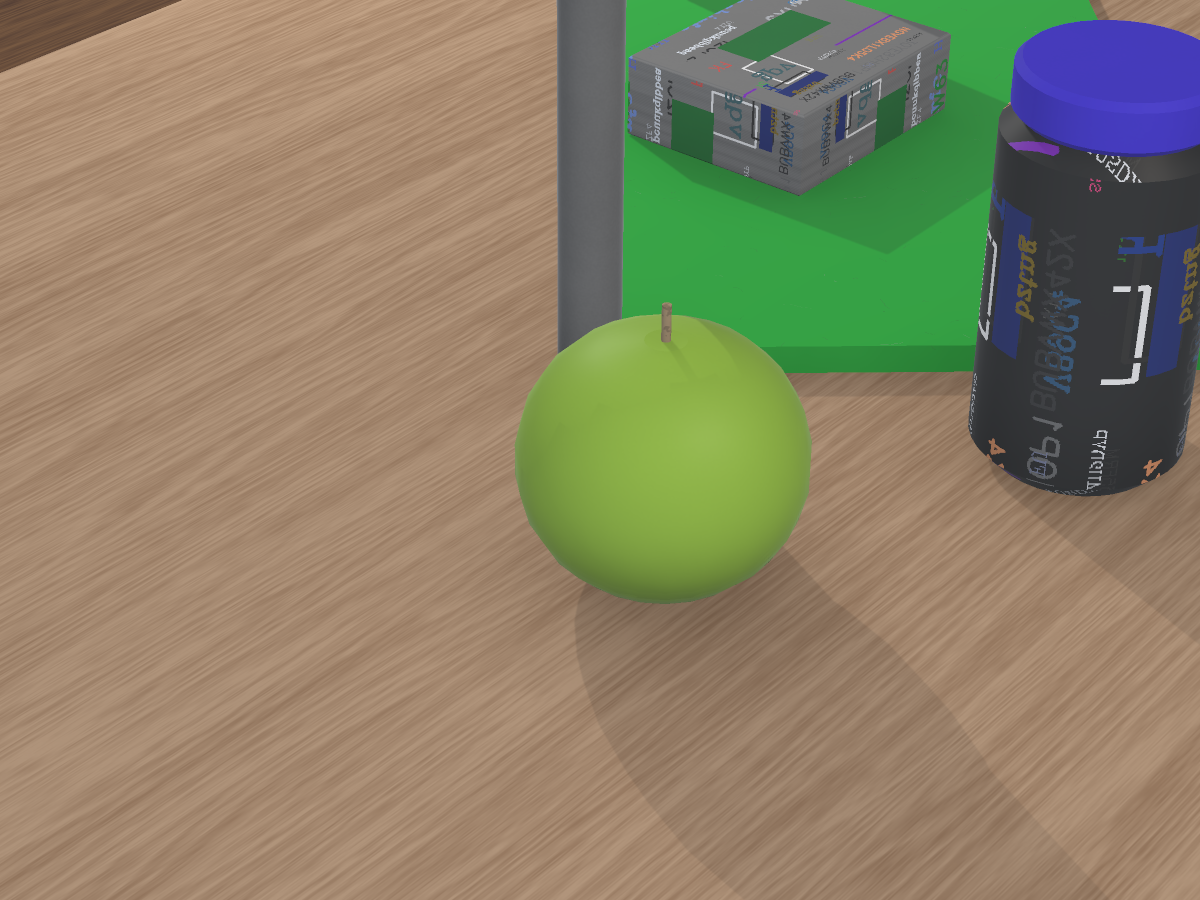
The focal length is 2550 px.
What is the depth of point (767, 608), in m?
0.663
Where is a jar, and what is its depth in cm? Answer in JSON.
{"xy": [1092, 261], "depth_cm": 66.1}
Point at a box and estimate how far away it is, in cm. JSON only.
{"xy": [788, 87], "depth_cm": 83.9}
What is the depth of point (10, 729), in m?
0.619
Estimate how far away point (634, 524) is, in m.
0.624
